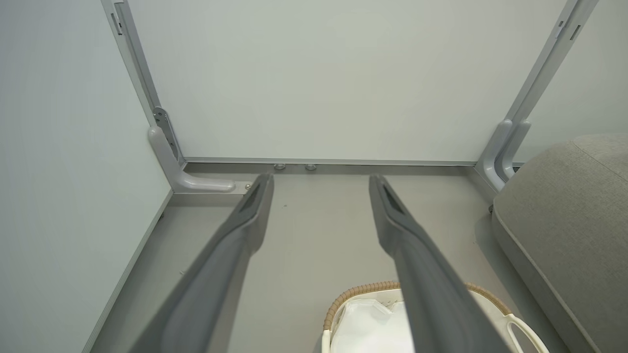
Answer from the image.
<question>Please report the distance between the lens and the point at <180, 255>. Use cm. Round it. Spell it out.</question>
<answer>fifty-five centimetres</answer>
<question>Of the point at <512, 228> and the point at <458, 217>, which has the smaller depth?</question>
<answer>the point at <512, 228></answer>
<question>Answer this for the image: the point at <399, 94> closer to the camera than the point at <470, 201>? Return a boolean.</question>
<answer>true</answer>
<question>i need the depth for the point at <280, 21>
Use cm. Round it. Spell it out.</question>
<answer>fifty centimetres</answer>
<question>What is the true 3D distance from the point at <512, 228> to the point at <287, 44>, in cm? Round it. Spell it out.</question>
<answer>sixty-four centimetres</answer>
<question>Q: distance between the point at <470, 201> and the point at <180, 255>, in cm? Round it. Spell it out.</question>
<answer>eighty-three centimetres</answer>
